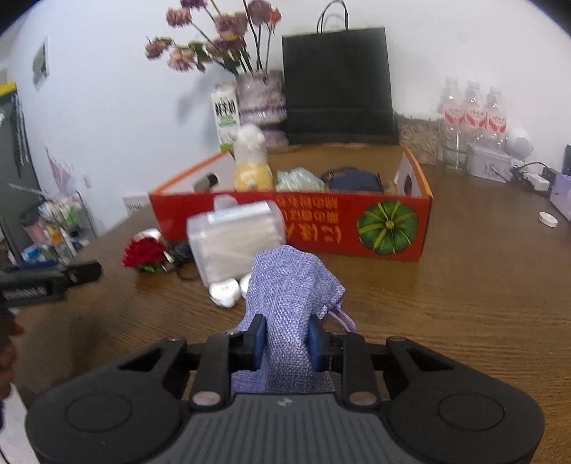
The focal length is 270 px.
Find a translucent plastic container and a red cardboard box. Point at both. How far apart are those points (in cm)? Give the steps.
Translucent plastic container: at (225, 239), depth: about 22.5 cm
Red cardboard box: at (387, 224), depth: about 23.6 cm
Difference across the image: about 14.9 cm
Depth difference = 23.6 - 22.5 = 1.1 cm
Total distance = sqrt(difference across the image^2 + depth difference^2) = sqrt(14.9^2 + 1.1^2) = 14.9 cm
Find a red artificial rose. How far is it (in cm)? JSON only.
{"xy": [143, 252], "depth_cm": 27.6}
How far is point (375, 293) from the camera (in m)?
0.223
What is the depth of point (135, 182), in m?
1.092
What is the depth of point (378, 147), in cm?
39.6
